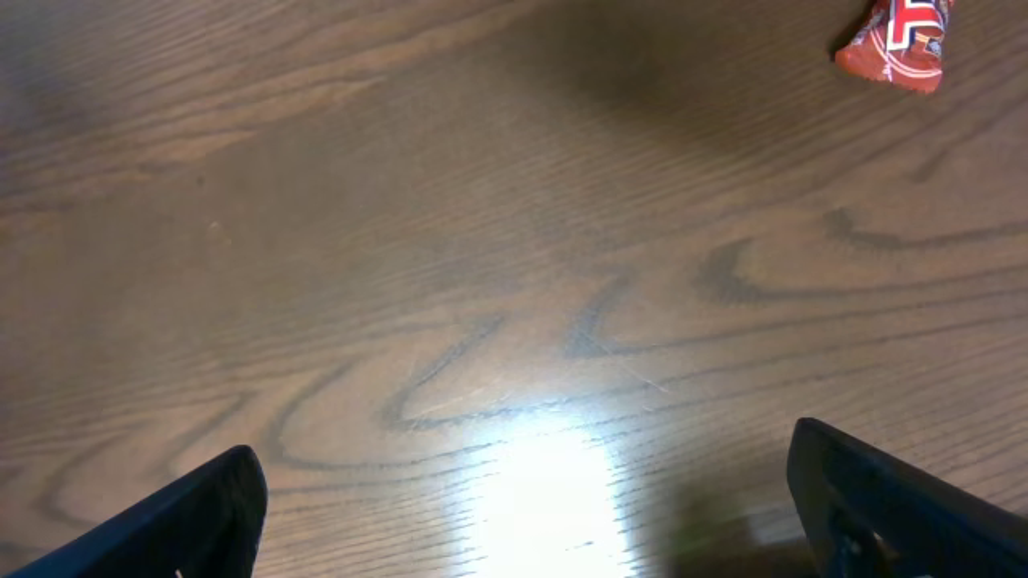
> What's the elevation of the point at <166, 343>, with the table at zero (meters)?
0.000
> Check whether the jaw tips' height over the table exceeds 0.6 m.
No.
